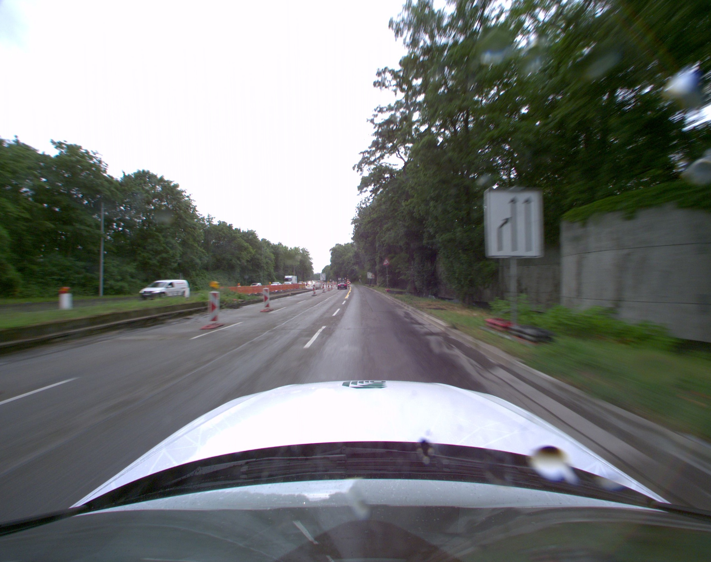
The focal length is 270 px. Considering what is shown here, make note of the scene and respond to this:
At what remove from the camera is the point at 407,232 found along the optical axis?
71.8 ft

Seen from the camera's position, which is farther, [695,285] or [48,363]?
[695,285]

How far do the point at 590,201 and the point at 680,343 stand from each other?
18.4 ft

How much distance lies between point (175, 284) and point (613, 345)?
3105 centimetres

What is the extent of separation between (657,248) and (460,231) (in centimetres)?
691

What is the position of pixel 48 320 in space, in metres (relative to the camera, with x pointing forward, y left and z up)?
(7.87, 9.24, -1.19)

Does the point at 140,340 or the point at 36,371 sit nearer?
the point at 36,371

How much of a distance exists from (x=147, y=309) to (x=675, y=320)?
17.9m

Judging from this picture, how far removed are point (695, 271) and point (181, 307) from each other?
62.0ft

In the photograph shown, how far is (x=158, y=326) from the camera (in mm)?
10561

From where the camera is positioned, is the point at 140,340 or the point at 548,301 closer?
the point at 140,340

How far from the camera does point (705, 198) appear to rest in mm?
6652

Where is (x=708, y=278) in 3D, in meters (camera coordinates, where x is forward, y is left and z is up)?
(6.65, -8.69, 0.03)

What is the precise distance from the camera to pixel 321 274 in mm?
62368

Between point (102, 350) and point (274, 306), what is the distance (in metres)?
11.0

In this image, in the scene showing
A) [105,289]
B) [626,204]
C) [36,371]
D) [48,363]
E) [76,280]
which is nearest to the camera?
[36,371]

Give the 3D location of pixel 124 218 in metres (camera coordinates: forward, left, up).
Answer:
(32.72, 28.95, 7.45)

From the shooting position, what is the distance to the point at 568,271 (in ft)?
31.8

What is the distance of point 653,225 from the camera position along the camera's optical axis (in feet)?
23.9

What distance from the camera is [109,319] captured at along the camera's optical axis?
31.9 ft

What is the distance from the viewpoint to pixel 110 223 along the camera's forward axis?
32.3m

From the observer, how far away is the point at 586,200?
34.5ft

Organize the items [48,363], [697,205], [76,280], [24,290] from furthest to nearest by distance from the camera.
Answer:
[76,280] → [24,290] → [697,205] → [48,363]
